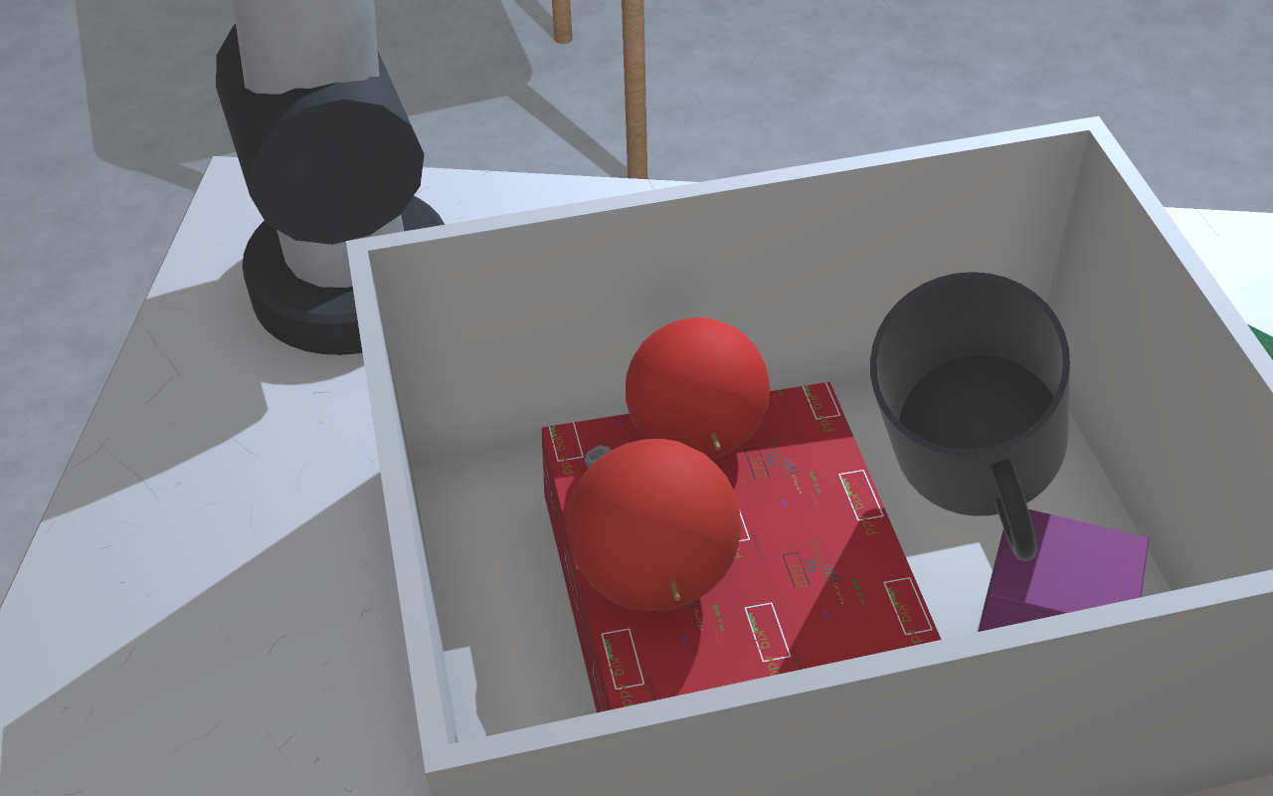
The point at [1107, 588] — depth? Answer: 703 mm
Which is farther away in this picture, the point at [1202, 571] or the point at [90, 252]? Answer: the point at [90, 252]
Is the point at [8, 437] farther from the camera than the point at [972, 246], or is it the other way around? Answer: the point at [8, 437]
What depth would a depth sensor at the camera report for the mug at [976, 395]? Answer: 755 mm
